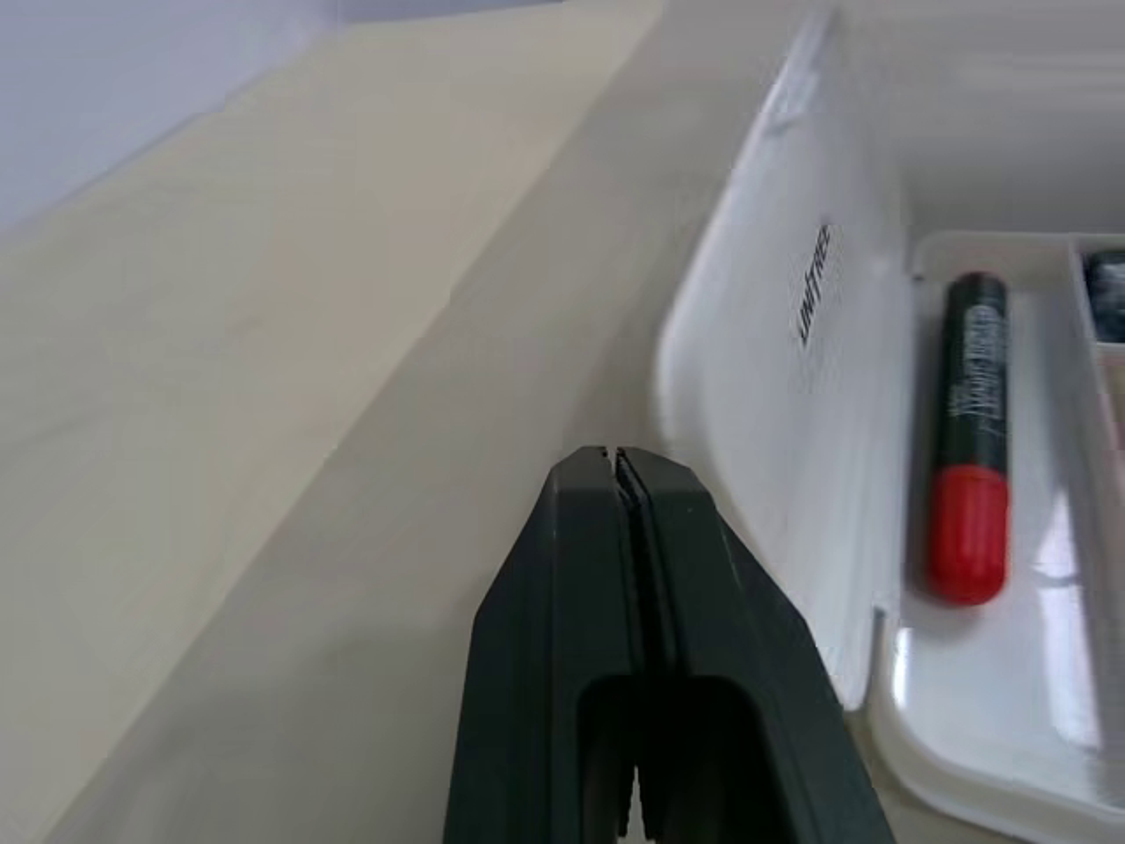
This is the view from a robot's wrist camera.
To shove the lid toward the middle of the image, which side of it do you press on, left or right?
Right

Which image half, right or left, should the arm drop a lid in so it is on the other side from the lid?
Left

